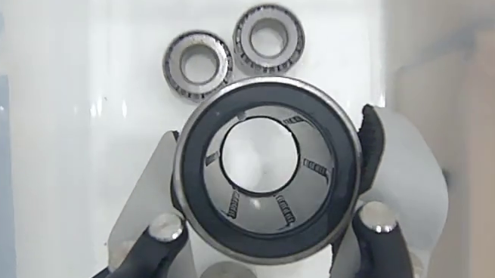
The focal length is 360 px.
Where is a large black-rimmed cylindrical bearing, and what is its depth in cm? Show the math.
Location: (325, 145)
Opposite edges: (266, 78), (266, 264)
Span in pixels = 264 - 78 = 186 px
Real span ≈ 4.9 cm
Depth = focal length * real span / span in pixels = 360 * 4.9 / 186 = 9.5 cm
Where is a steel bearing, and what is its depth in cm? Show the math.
Location: (187, 45)
Opposite edges: (167, 83), (226, 44)
Span in pixels = sqrt((226 - 167)^2 + (83 - 44)^2) = 71 px
Real span ≈ 3.8 cm
Depth = focal length * real span / span in pixels = 360 * 3.8 / 71 = 19.3 cm
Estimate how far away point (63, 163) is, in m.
0.203
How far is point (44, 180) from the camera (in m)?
0.203
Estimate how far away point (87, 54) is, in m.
0.205
